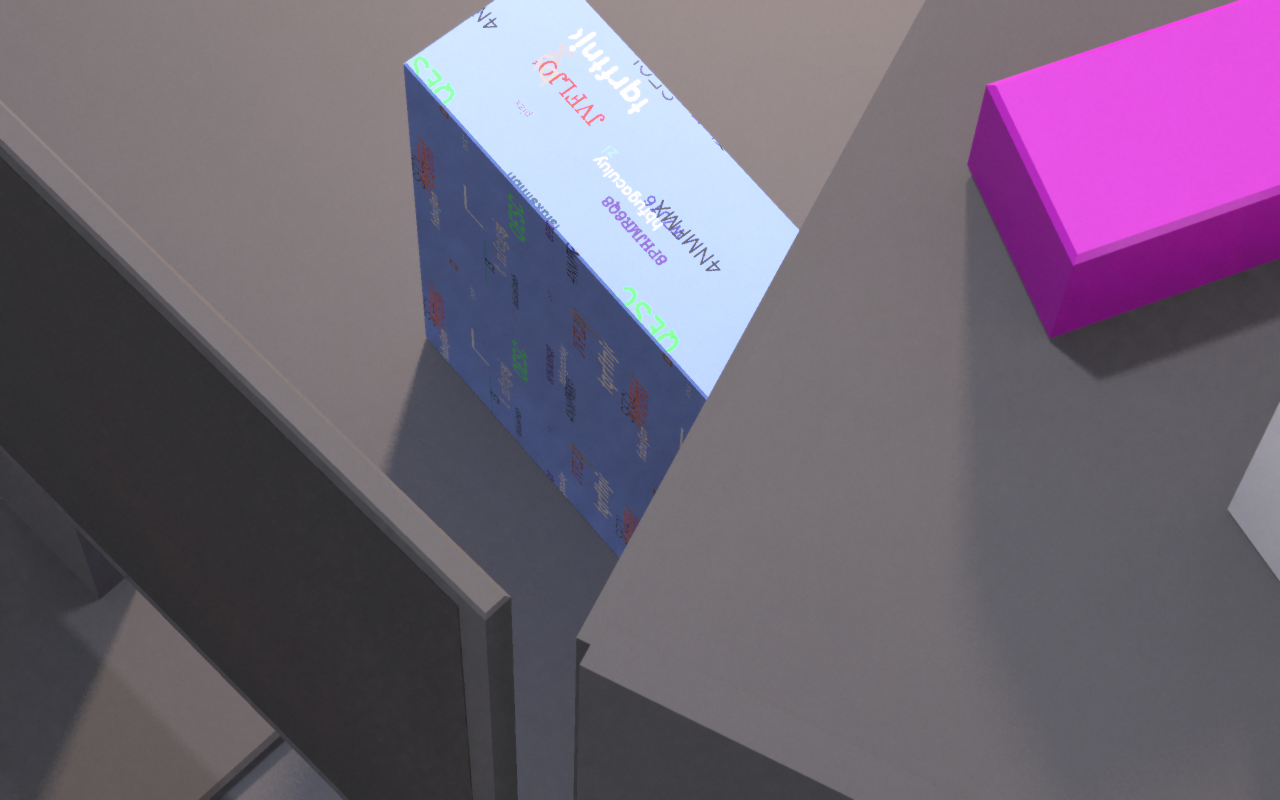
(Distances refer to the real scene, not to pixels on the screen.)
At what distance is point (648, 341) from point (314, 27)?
1.089ft

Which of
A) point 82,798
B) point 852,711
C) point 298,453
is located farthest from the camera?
point 82,798

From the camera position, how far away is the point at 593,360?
44.04 inches

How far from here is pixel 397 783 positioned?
0.974 m

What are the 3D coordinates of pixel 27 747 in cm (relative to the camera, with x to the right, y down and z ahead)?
(-21.6, 12.3, 120.4)

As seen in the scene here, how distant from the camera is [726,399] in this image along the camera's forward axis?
74.7cm

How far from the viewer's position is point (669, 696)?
0.718 metres

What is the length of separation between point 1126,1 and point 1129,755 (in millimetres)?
183

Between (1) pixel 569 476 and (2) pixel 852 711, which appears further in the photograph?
(1) pixel 569 476

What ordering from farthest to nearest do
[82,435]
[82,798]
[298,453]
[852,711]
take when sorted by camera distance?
1. [82,798]
2. [82,435]
3. [298,453]
4. [852,711]

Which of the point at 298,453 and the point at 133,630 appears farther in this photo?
the point at 133,630

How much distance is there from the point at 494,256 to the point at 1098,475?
16.90 inches

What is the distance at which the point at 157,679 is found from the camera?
3.986ft

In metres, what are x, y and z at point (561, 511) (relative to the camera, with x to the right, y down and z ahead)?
(-0.029, 0.041, 1.255)

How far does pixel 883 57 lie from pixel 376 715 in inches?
19.32

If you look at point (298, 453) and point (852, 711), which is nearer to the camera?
point (852, 711)

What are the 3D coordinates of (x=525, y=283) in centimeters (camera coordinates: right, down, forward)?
(-3.8, -3.9, 112.9)

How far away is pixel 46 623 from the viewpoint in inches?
48.12

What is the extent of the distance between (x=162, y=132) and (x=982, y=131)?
62.3 cm

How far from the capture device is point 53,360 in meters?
0.935

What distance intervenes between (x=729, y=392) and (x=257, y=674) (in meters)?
0.321

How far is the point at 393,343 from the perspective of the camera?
4.201 feet

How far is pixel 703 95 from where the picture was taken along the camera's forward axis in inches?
52.20
